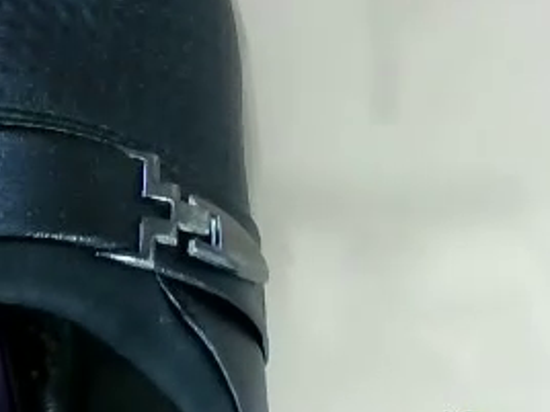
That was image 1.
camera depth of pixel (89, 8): 5.7in
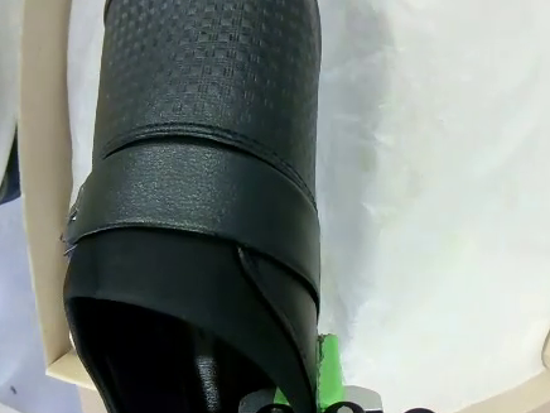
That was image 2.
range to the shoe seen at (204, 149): 4.0in
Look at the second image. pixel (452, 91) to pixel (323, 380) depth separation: 3.6in
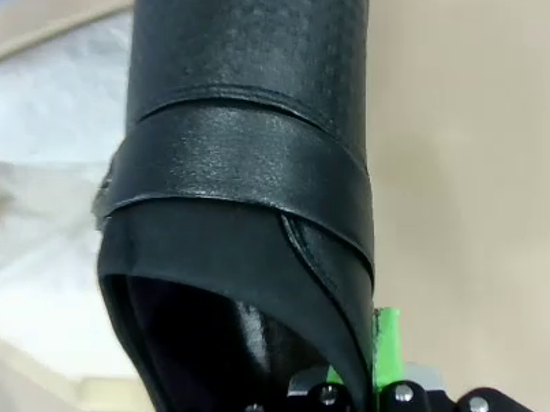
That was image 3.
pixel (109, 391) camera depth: 22.3in
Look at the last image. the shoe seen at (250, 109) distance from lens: 4.1in
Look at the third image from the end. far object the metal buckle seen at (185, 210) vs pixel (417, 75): pixel (417, 75)
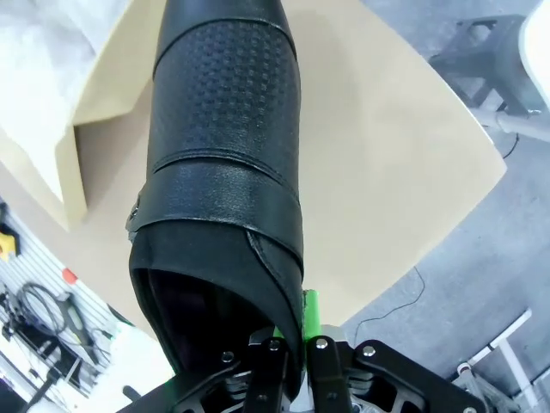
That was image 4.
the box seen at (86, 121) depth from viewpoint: 10.6in
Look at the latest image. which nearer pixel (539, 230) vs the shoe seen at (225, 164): the shoe seen at (225, 164)
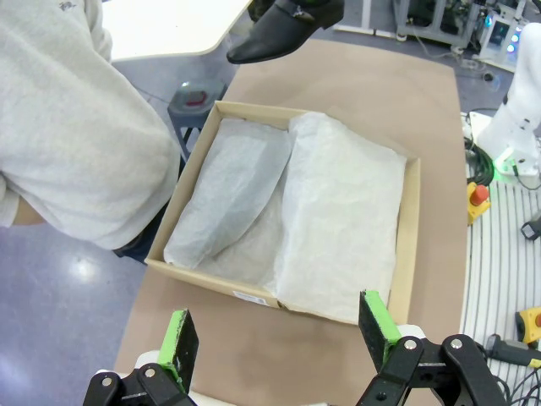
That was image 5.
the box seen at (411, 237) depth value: 19.7in
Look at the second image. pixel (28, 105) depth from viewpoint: 9.7in
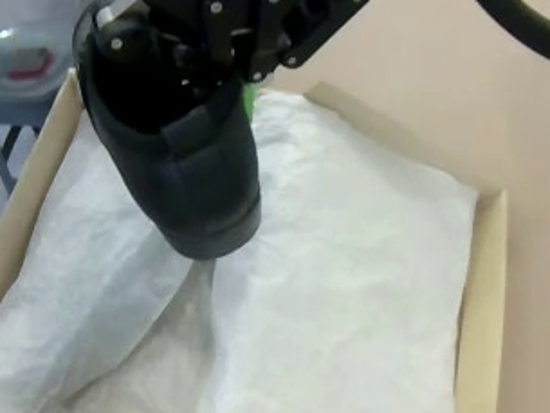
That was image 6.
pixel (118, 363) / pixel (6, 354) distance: 3.3in
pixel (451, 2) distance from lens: 31.9in
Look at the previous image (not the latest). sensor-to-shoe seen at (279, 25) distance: 19.9in
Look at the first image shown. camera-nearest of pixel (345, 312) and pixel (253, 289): pixel (253, 289)
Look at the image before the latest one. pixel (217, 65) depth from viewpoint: 84.5in
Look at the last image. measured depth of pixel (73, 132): 23.6in
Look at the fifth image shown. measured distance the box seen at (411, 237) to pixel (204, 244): 13.8in
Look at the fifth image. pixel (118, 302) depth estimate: 59.9in
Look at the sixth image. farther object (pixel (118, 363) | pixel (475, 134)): pixel (475, 134)
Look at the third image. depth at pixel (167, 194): 3.8in
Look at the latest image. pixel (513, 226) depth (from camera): 24.7in
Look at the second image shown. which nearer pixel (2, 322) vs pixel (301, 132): pixel (301, 132)
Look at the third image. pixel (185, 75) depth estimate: 4.2in
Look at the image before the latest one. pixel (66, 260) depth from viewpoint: 65.9in
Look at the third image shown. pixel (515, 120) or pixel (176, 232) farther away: pixel (515, 120)
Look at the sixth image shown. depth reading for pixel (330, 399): 17.7in
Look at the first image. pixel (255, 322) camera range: 6.1in
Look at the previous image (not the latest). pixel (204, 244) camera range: 18.8in
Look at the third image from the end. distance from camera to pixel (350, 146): 13.3in
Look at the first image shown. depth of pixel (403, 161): 8.4in
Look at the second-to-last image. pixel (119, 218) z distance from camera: 22.6in
